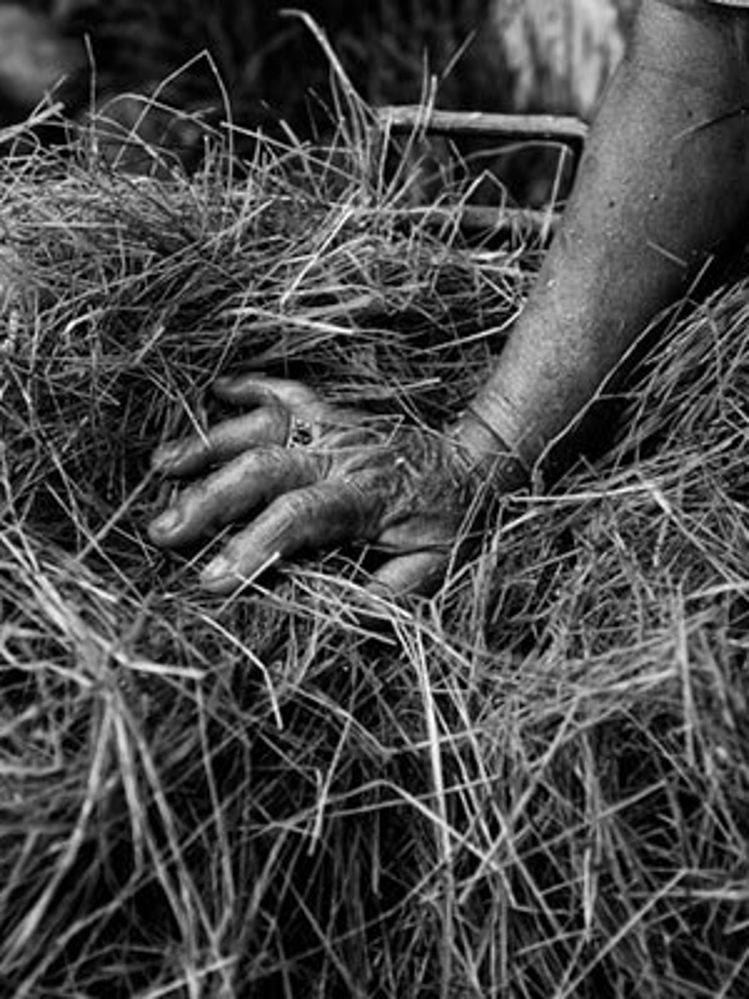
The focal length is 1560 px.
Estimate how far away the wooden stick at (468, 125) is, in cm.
136.0
